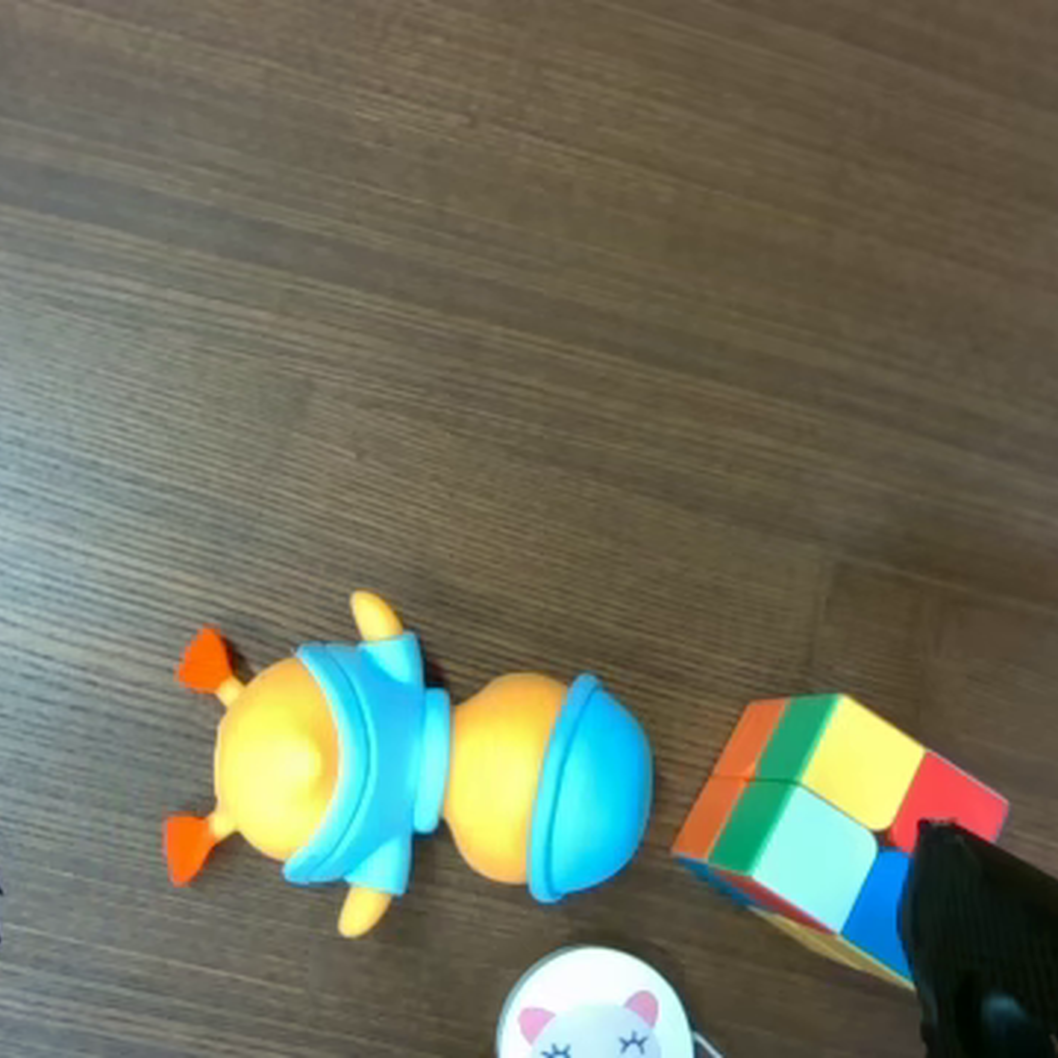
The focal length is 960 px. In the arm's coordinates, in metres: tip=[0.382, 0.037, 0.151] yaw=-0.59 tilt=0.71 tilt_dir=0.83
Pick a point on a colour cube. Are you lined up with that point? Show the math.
Colour cube: at (839, 833)
Going straight down, the gripper lands at: (373, 813)
Offset right in the picture ≈ 0.107 m
Offset up in the picture ≈ -0.004 m
Picture right, in the arm's axes = (cos(yaw), sin(yaw)) = (cos(-0.59), sin(-0.59)) = (0.831, -0.556)
Picture up, in the arm's axes = (-sin(yaw), cos(yaw)) = (0.556, 0.831)
Move = offset right × picture right + offset up × picture up = 0.107 × (0.831, -0.556) + (-0.004) × (0.556, 0.831) = (0.087, -0.063) m
Target = tip + move = (0.382, 0.037) + (0.087, -0.063) = (0.469, -0.026) m
Length of the move = √(0.087² + (-0.063)²) = 0.107 m
Lined up (within 0.02 m)? 0.107 ≥ 0.02, so no
